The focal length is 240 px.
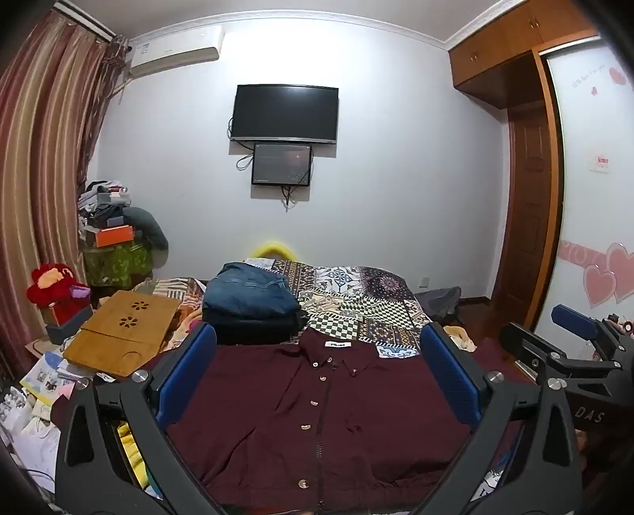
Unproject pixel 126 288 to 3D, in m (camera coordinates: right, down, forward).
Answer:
(-1.252, 0.218, 1.219)

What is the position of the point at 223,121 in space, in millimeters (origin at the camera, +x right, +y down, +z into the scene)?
(-672, -949, 1443)

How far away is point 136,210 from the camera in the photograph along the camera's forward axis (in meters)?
1.29

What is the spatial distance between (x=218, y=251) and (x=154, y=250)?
0.57m

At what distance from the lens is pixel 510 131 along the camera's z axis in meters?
1.54

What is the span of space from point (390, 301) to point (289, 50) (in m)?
1.82

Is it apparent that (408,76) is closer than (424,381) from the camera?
No

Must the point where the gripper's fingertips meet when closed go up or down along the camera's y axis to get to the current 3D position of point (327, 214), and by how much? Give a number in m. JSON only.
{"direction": "up", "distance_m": 0.327}

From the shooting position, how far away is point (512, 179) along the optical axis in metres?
1.63

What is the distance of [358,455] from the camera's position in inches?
8.25

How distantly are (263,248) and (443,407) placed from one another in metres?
1.56

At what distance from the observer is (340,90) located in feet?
4.80

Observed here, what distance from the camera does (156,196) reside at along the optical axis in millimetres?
1516

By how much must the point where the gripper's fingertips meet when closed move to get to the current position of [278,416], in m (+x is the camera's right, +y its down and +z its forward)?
(-0.058, 0.202, 0.168)

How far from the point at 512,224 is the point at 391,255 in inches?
48.43

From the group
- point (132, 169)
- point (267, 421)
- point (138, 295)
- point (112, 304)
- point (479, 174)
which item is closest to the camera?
point (267, 421)

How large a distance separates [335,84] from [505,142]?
1.70m

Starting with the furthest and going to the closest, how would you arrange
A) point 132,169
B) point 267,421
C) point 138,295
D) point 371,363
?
point 132,169, point 138,295, point 371,363, point 267,421

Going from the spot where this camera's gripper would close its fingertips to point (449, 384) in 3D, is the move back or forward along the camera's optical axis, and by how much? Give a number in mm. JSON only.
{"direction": "back", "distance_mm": 53}

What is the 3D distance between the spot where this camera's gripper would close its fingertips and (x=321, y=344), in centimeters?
41.9

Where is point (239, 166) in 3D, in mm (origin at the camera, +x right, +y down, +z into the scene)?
(-542, -616, 1548)

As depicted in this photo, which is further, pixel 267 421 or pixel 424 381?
pixel 424 381

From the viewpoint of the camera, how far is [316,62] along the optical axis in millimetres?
1380

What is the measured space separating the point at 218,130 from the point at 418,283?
1962 mm

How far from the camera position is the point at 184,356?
8.1 cm

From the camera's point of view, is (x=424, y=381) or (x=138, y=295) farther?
(x=138, y=295)

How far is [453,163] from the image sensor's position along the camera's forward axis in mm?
1681
